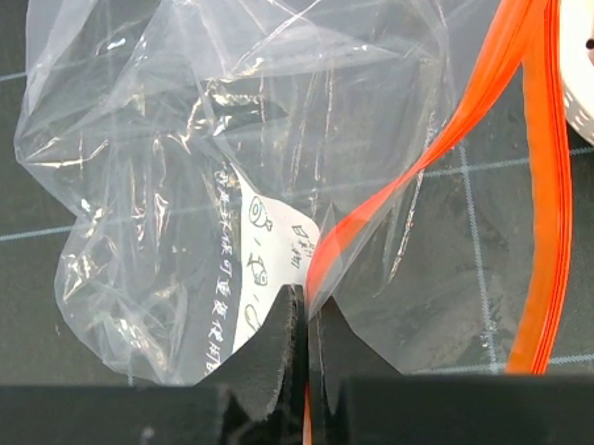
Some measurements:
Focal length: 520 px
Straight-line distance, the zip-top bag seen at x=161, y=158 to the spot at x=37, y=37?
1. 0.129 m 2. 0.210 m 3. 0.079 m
1. 0.129 m
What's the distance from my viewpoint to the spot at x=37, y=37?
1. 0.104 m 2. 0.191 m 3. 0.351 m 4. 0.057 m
3. 0.351 m
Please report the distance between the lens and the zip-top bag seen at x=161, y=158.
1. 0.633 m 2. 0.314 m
2. 0.314 m
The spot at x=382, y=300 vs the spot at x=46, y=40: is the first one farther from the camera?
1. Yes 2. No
2. No
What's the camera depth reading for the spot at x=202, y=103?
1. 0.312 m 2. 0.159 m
1. 0.312 m
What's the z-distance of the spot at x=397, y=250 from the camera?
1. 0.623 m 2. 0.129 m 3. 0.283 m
3. 0.283 m
